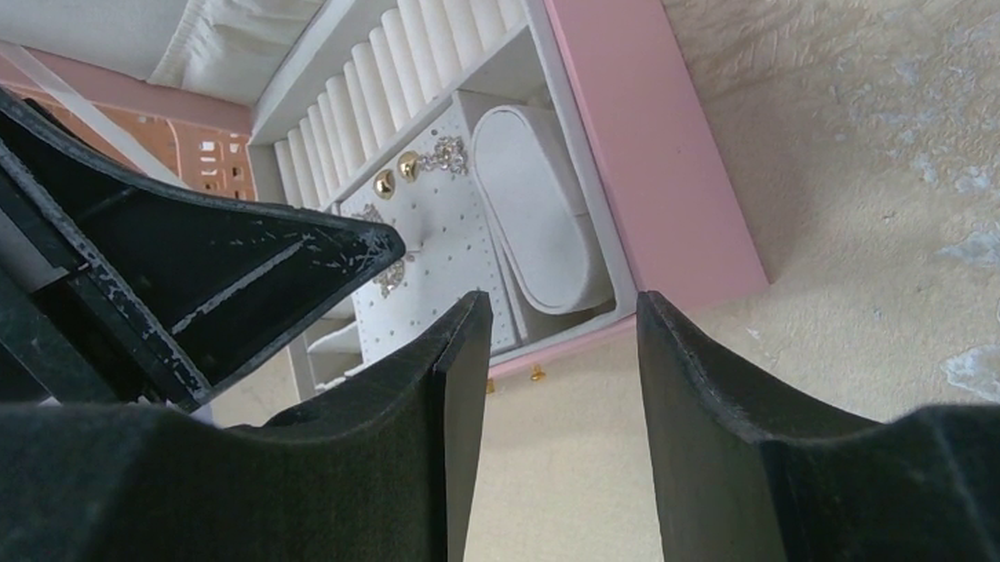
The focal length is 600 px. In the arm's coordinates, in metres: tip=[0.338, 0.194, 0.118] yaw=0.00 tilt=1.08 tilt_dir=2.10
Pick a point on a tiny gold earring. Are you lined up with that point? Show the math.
Tiny gold earring: pixel (384, 179)
Where the gripper would land if lowered vertically: (698, 283)
Gap right in the picture ≈ -0.132 m
Gap up in the picture ≈ 0.038 m
Picture right, in the arm's axes = (cos(yaw), sin(yaw)) = (cos(0.00), sin(0.00)) = (1.000, 0.000)
Picture up, in the arm's axes = (-sin(yaw), cos(yaw)) = (0.000, 1.000)
Move = gap right * picture right + gap up * picture up = -0.132 * (1.000, 0.000) + 0.038 * (0.000, 1.000) = (-0.132, 0.038) m
Target = tip + move = (0.338, 0.194) + (-0.132, 0.038) = (0.206, 0.232) m
Distance to move = sqrt((-0.132)^2 + 0.038^2) = 0.137 m
Lined up (within 0.02 m)? 0.137 >= 0.02, so no
